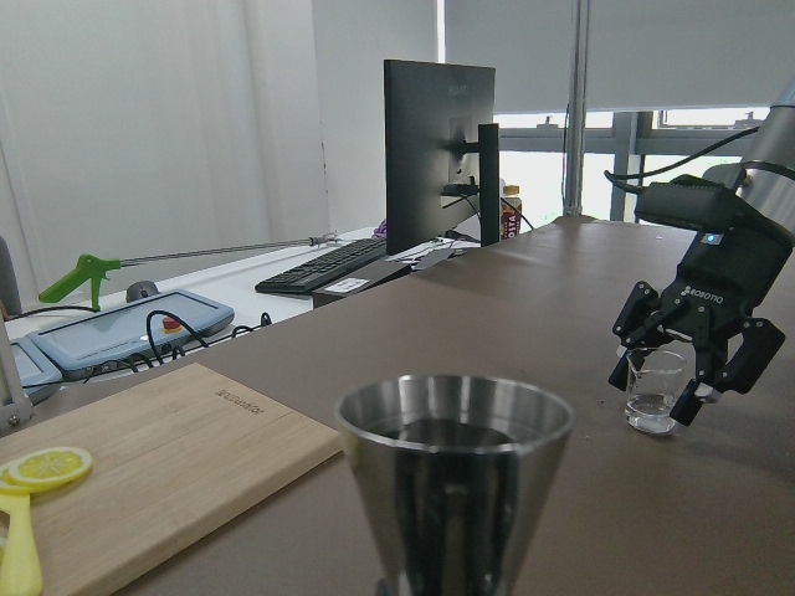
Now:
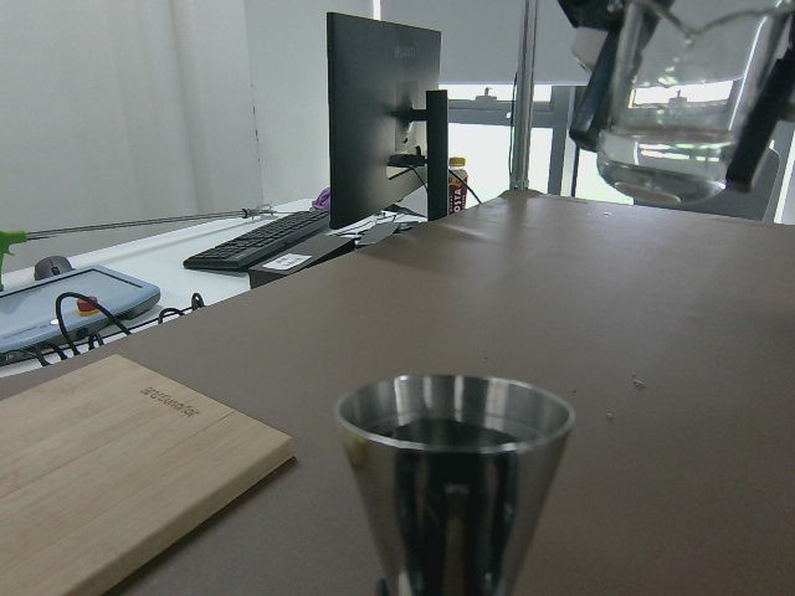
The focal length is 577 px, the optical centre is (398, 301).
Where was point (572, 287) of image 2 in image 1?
[614, 308]
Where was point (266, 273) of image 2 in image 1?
[327, 296]
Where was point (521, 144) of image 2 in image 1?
[573, 171]
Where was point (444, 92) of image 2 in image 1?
[495, 125]
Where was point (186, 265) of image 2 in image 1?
[258, 289]
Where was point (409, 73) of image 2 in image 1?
[462, 109]
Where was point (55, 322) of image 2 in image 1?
[144, 337]
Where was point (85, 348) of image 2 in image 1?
[169, 359]
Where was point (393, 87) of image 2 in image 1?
[446, 122]
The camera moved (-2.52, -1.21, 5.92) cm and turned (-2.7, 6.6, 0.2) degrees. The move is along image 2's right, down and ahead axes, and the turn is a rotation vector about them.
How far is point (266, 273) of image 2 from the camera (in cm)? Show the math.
Match in image 1: (327, 296)
Lens distortion: small
Corrected for the turn = (327, 296) rotated by (2.7, -6.6, -0.2) degrees = (258, 269)
Disparity in x = 258 - 266 = -8 px, too small to triangulate
Depth by eye ~ 94.7 cm
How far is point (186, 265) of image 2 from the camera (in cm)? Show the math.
Match in image 1: (258, 289)
Lens distortion: small
Corrected for the turn = (258, 289) rotated by (2.7, -6.6, -0.2) degrees = (185, 261)
Disparity in y = 261 - 265 = -4 px, too small to triangulate
Depth by eye ~ 116.0 cm
